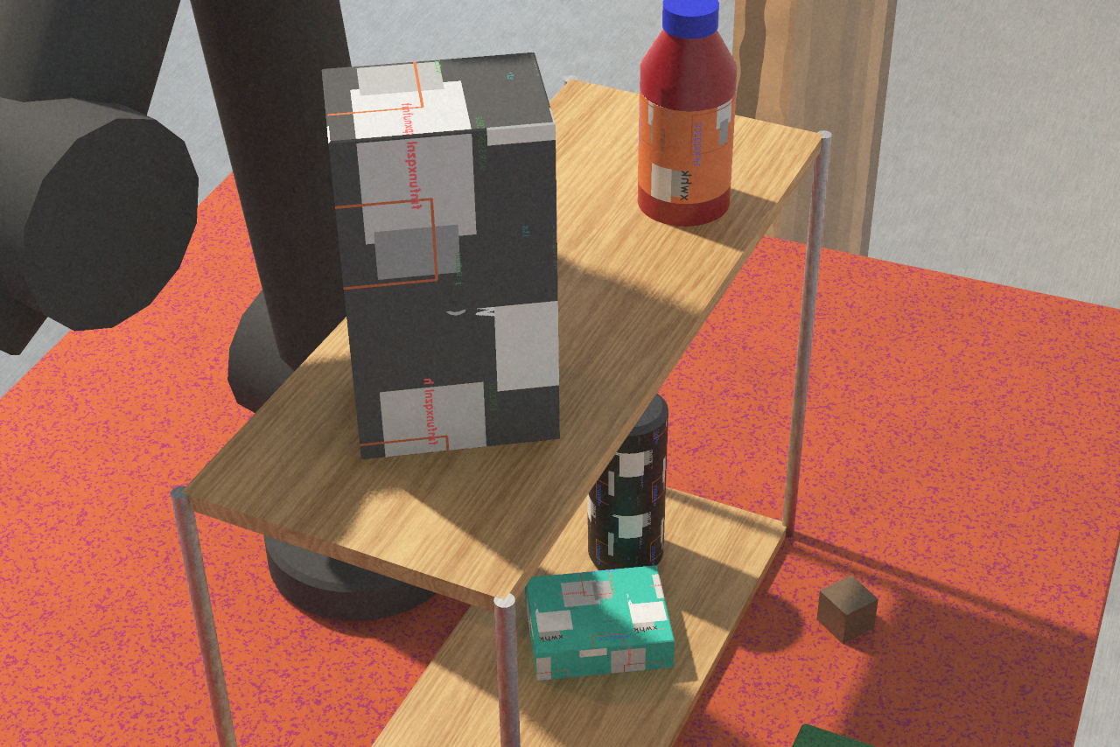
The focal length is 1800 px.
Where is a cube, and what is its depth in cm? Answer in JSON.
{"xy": [847, 609], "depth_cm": 119.4}
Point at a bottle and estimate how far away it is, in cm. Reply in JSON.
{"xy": [686, 117], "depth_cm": 96.8}
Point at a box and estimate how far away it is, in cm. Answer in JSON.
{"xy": [447, 250], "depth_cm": 79.0}
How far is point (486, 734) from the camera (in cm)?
113.6
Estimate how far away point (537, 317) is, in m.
0.82
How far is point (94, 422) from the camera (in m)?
1.40
